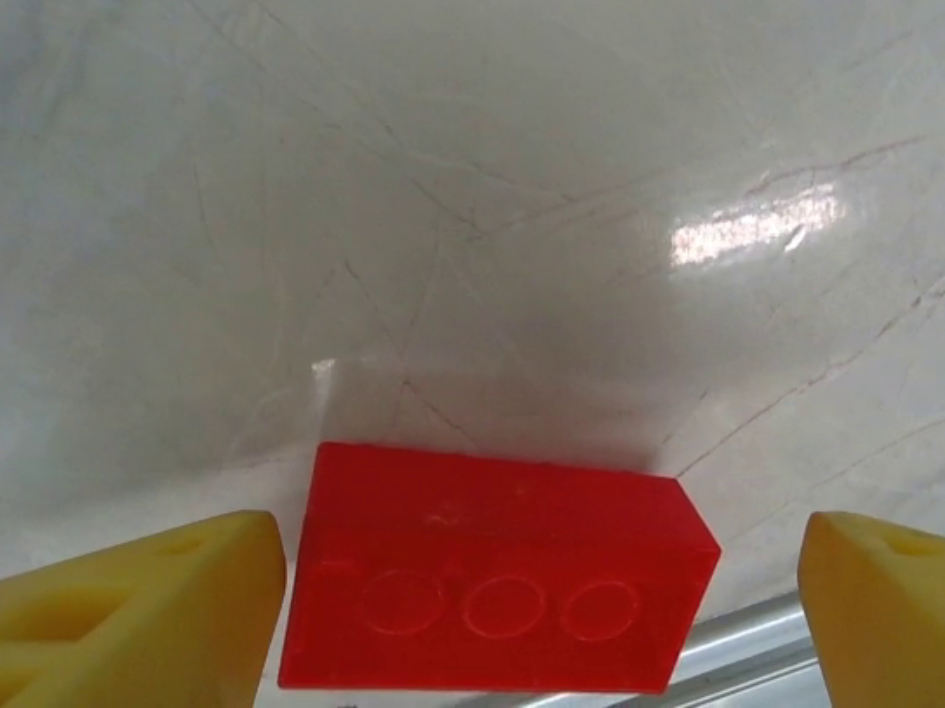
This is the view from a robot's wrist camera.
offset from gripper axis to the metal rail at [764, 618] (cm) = 4.9 to the right; 5.7 down
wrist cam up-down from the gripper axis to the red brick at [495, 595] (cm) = 1.4 down
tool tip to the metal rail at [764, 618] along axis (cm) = 3.4
